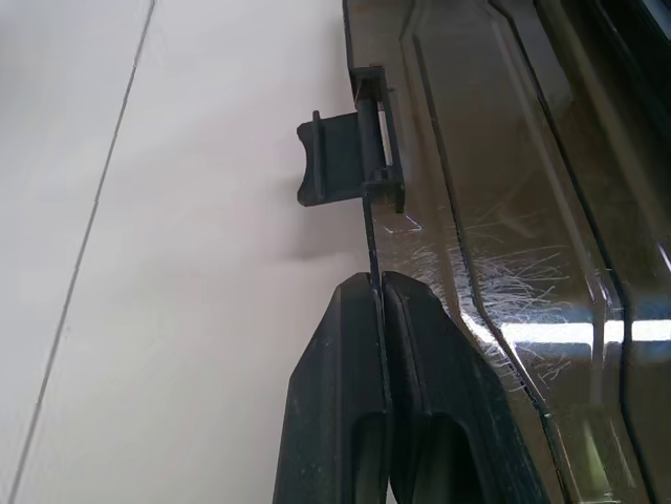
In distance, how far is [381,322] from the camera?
75 millimetres

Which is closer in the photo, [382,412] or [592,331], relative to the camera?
[382,412]

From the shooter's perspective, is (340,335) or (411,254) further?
(411,254)

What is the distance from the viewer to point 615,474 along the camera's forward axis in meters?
0.09

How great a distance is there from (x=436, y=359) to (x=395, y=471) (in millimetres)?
21

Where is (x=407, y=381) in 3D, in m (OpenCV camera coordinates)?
(0.011, 0.019, 0.062)

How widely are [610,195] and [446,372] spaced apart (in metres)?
0.09

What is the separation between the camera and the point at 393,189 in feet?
0.37

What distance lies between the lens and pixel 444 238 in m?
0.12

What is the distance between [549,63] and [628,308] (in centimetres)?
8.7

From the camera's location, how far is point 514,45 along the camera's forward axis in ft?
0.48

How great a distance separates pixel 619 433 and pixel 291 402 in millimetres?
75

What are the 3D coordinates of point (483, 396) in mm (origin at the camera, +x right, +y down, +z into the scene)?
(22, 21, 61)

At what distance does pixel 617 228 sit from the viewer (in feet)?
0.36

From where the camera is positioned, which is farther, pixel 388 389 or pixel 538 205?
pixel 538 205

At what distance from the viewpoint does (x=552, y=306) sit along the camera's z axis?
104mm

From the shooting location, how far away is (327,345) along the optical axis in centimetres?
7.1

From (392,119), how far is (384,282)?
0.201 feet

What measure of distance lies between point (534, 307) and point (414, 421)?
0.198ft

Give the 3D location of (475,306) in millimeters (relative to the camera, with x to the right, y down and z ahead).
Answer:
(37, 14, 109)

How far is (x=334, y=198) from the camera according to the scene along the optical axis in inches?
4.81
